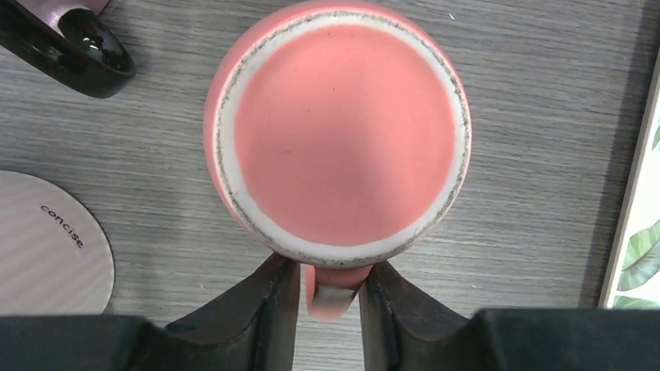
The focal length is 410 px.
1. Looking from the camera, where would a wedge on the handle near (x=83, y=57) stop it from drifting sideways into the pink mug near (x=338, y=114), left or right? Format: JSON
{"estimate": "right"}
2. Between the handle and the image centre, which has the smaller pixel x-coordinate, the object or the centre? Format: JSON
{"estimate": "the object"}
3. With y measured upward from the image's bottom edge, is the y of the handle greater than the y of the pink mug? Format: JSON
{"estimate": "yes"}
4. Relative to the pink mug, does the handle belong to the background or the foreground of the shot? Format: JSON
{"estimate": "the background"}
